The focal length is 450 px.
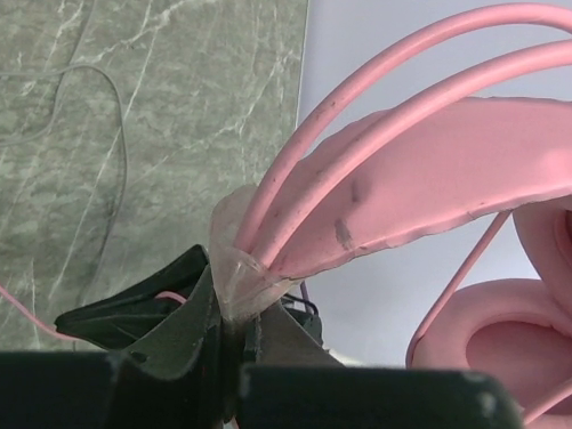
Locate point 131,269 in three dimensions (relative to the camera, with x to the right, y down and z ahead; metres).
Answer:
(-0.190, 0.068, 0.539)

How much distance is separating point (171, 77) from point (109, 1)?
0.384 feet

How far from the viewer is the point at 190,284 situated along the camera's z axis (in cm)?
36.6

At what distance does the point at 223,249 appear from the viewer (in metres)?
0.108

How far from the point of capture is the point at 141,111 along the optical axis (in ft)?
1.713

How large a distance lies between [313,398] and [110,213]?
51.1cm

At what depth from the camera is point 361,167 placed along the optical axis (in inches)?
4.17

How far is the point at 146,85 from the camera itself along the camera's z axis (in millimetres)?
525

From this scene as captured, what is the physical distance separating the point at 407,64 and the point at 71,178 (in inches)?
25.27

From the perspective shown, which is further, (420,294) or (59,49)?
(420,294)

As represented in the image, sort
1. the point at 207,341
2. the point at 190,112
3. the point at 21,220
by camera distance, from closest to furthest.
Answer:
the point at 207,341 < the point at 21,220 < the point at 190,112

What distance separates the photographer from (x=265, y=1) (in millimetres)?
729

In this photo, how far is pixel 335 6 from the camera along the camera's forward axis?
0.906 m

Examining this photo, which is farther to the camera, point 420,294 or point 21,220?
point 420,294

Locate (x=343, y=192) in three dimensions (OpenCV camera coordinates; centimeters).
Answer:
(1.3, -0.5, 10.4)

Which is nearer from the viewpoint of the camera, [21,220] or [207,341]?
[207,341]

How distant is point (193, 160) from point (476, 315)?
471 millimetres

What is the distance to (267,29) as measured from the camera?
0.746m

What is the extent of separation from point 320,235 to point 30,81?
0.404m

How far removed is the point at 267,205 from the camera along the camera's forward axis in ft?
0.347

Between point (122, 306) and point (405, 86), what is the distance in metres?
0.686

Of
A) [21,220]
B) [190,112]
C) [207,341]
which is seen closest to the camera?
[207,341]

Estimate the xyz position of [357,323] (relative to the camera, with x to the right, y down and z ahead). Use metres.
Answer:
(0.143, 0.218, 0.896)
